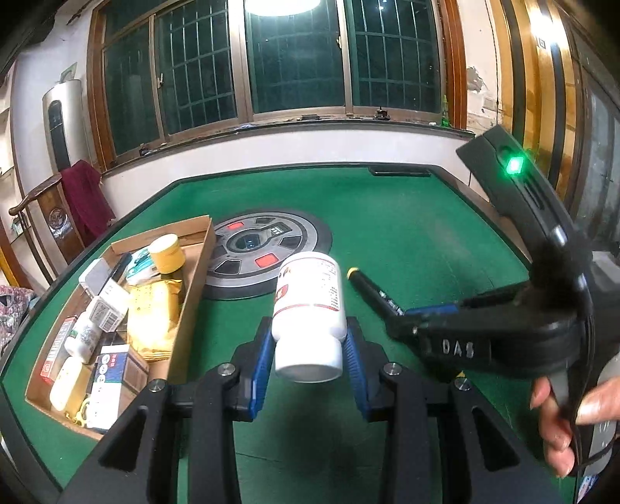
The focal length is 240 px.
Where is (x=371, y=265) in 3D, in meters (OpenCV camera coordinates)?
(0.071, 0.005, 0.268)

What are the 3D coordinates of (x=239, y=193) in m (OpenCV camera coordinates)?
(-0.161, -0.155, 0.518)

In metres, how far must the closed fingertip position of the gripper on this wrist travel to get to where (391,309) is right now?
0.087

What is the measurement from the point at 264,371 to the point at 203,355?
130 mm

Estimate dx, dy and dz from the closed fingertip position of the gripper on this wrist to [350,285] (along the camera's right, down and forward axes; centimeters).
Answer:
(4.2, -0.9, 11.1)

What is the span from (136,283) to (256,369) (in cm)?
27.3

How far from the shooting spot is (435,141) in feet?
3.631

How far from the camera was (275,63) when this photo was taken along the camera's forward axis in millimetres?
1052

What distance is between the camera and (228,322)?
0.213 metres

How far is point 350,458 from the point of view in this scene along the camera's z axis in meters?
0.110

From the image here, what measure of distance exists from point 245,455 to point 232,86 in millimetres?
1691

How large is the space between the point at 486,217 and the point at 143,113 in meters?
1.985

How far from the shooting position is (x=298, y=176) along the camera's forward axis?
1.928ft

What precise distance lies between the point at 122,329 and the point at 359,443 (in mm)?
230

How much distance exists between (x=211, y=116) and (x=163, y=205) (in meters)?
1.148

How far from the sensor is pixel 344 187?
0.491 meters

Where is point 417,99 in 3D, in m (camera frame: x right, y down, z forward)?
(0.686, -1.024, 1.140)

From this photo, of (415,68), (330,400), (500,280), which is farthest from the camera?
(415,68)

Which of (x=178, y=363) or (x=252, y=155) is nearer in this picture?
(x=178, y=363)

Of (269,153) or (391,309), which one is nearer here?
(391,309)

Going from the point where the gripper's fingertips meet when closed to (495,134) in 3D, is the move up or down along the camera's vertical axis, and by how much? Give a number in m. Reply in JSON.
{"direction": "up", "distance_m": 0.088}

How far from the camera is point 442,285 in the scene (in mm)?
228

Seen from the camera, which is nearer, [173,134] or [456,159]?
[456,159]

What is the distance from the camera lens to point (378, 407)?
6.2 cm

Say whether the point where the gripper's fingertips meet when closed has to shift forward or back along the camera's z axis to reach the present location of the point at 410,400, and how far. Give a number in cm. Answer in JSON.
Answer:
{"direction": "back", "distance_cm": 7.3}

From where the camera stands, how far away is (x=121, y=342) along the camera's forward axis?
0.167 meters

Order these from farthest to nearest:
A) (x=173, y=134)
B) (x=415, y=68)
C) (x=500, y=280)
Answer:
(x=173, y=134) > (x=415, y=68) > (x=500, y=280)
